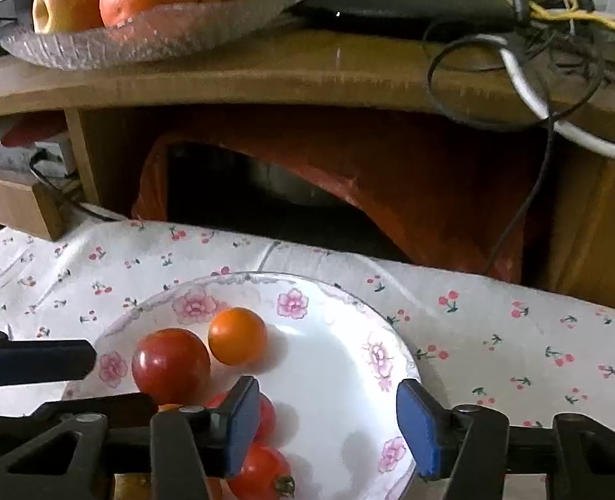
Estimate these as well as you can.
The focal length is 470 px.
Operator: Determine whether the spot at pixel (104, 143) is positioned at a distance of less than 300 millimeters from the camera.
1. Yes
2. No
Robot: 2. No
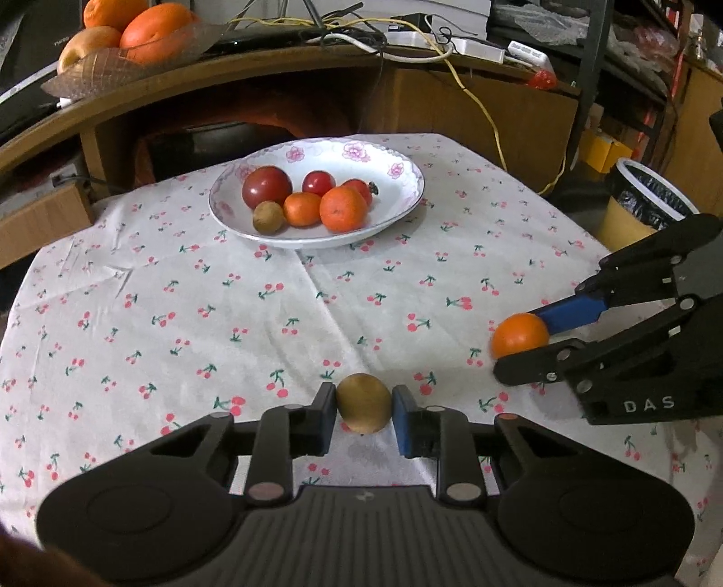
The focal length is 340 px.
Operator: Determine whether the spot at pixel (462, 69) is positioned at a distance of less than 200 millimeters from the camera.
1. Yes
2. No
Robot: 2. No
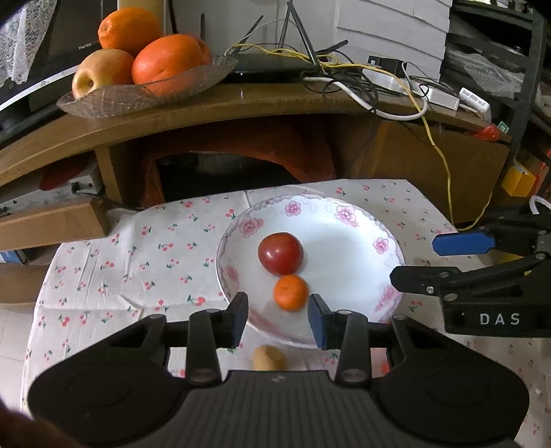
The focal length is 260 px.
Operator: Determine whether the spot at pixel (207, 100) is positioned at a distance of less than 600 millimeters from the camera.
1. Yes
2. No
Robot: 1. Yes
